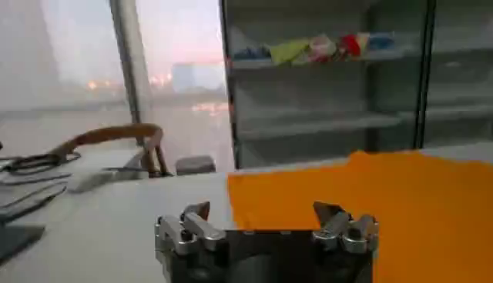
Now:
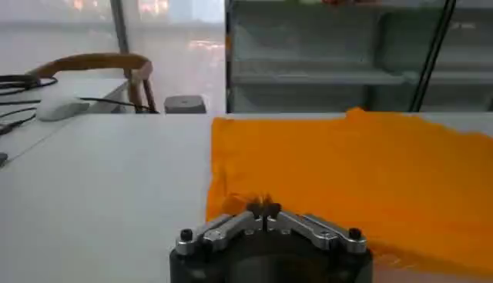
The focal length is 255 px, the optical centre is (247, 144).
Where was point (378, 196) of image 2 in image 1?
[392, 232]
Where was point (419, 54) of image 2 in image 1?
[409, 96]
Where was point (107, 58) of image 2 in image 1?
[122, 130]
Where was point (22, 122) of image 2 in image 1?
[55, 196]
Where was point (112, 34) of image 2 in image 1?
[126, 108]
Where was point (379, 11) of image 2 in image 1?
[365, 63]
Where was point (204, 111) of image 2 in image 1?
[214, 169]
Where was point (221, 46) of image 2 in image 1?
[224, 109]
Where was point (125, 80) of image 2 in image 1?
[141, 149]
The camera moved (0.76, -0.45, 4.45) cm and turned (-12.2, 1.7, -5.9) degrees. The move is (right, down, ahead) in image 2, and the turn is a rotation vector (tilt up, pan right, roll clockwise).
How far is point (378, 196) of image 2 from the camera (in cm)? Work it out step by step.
In image 1: (392, 232)
Lens distortion: small
Corrected for the turn = (392, 232) rotated by (12.2, -1.7, 5.9) degrees = (368, 187)
Disparity in x = 368 − 378 = -10 px
Pixels from centre = 368 − 247 = 121 px
Depth = (focal length × move right − pixels from centre × move ahead) / disparity = (255 × 0.76 − 121 × 4.45) / (-10) = (193.8 − 538.45) / (-10) = -344.65 / (-10) = 34.5 cm
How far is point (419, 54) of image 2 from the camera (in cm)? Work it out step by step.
In image 1: (409, 96)
Lens distortion: small
Corrected for the turn = (409, 96) rotated by (12.2, -1.7, 5.9) degrees = (415, 56)
Disparity in x = 415 − 419 = -4 px, too small to triangulate
Depth by eye ≈ 123.4 cm
